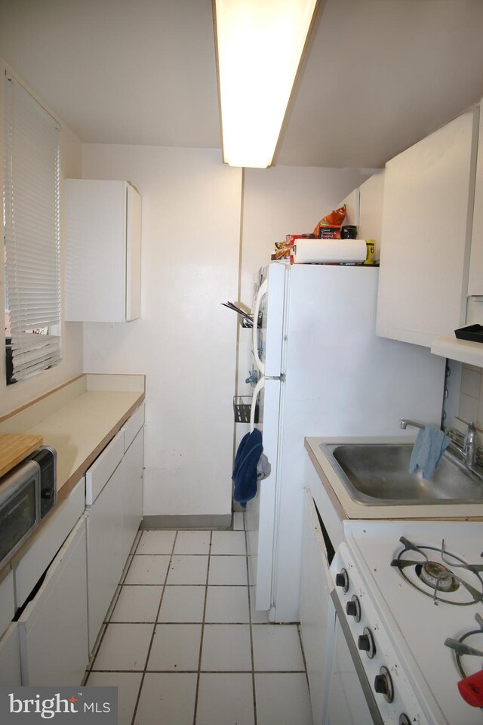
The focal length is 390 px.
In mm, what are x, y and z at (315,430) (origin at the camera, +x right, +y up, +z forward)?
(341, -313, 1811)

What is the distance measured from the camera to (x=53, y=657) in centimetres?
123

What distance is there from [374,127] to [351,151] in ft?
1.09

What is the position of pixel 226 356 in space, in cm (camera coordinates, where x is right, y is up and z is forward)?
(-10, 4, 265)

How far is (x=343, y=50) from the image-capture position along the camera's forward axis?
144cm

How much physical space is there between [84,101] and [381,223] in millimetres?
1568

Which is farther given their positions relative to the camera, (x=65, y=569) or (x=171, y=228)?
(x=171, y=228)

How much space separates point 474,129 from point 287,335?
0.96 meters

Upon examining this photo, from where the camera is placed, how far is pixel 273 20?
3.62 feet

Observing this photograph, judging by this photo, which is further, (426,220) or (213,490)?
(213,490)

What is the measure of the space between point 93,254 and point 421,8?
1816mm

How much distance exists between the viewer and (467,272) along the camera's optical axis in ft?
3.70

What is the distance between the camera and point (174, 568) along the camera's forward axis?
2.29m

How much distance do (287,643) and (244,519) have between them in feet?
2.99

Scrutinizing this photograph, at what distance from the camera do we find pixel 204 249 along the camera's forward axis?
2.57 meters

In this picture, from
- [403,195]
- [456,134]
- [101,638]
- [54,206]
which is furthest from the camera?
[54,206]

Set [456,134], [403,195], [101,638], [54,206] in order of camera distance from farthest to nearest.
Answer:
1. [54,206]
2. [101,638]
3. [403,195]
4. [456,134]

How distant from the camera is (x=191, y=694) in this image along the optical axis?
1.57m

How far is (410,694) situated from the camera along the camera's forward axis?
70 centimetres

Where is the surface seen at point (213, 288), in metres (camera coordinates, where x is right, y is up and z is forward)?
(-0.18, 0.50, 2.61)

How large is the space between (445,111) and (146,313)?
6.46ft

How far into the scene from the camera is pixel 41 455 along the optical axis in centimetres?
113

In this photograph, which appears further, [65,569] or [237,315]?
[237,315]
